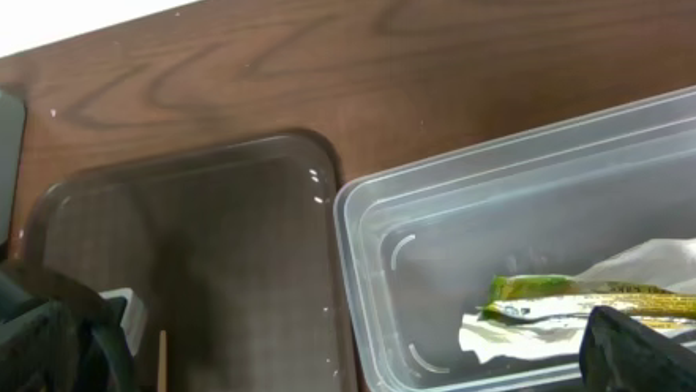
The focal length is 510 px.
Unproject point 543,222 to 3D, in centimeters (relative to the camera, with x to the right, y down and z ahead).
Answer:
(14.2, 1.8, 38.1)

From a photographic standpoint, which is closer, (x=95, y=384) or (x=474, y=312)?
(x=95, y=384)

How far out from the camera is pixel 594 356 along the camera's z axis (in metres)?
0.096

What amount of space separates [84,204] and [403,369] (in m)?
0.328

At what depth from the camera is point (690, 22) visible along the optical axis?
40.7cm

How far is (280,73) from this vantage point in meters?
0.475

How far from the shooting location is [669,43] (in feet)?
1.330

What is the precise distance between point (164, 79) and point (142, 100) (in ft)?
0.099

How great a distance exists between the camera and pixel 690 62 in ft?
1.304

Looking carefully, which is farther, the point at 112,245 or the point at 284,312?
the point at 112,245

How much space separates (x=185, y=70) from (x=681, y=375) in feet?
1.637

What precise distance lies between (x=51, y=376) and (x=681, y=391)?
9.8cm

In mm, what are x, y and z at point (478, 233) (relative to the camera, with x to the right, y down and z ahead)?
(97, 27, 389)

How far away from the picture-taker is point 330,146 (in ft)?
1.445

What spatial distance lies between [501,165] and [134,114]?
35.3 centimetres

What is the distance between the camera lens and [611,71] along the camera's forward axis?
0.408 metres

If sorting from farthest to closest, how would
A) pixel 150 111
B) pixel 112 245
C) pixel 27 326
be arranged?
pixel 150 111 → pixel 112 245 → pixel 27 326

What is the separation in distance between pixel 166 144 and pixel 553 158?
337 millimetres

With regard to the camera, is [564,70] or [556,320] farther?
[564,70]

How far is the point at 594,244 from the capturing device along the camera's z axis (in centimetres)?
36.9

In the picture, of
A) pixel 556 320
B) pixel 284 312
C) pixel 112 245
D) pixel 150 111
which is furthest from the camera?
pixel 150 111

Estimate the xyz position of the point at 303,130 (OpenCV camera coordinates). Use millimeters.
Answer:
(-40, -58, 451)

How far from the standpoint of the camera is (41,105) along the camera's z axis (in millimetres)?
529
